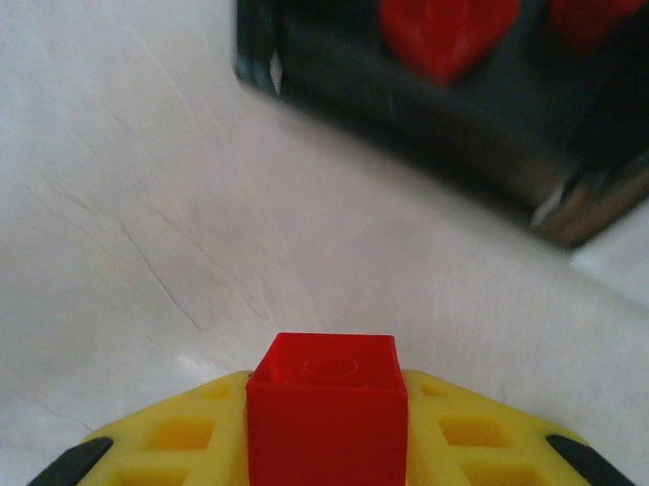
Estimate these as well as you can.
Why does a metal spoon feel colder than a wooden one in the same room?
Metal conducts heat away from your hand faster than wood does.

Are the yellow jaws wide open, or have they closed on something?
Closed on something

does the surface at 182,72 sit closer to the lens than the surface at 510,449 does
Nope.

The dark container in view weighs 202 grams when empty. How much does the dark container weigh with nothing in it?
202 grams

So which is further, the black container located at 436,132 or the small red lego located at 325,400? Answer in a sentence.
The black container is further away.

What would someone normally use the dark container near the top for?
It is normally used for holding or storing small items.

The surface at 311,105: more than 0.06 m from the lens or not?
Yep.

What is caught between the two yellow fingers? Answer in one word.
Block

